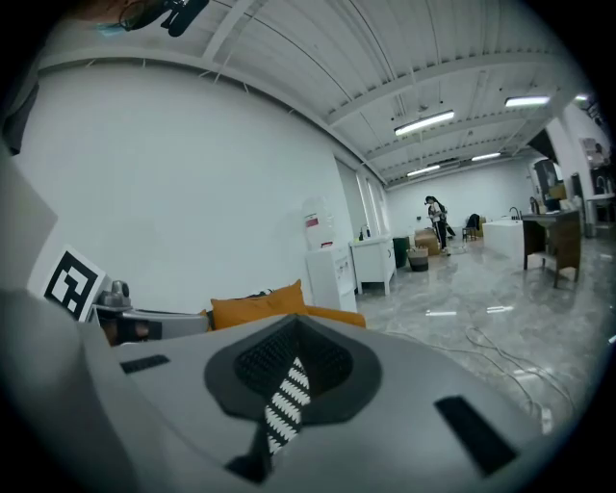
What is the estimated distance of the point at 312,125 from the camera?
196.1cm

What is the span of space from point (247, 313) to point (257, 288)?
1.029 ft

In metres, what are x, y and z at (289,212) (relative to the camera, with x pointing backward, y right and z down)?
(-1.306, -0.134, -0.298)

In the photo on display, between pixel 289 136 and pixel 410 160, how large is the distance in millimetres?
4448

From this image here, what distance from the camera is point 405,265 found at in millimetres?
2851

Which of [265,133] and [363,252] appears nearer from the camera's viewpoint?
[265,133]

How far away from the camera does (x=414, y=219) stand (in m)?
4.40

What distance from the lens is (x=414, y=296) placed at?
60.19 inches

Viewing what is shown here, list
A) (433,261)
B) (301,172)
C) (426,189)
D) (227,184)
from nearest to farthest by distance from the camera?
(227,184), (301,172), (433,261), (426,189)

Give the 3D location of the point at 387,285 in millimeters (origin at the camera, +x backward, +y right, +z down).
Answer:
(-1801, 1154, 564)

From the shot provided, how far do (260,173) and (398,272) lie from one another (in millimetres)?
2879

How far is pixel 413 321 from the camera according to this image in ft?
3.57

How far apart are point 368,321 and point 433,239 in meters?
3.11

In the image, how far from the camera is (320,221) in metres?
1.23

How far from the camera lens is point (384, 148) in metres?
3.00

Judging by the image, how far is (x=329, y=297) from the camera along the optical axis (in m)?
1.21

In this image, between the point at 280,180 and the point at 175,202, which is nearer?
the point at 175,202

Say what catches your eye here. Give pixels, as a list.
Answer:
- blanket (287,403)
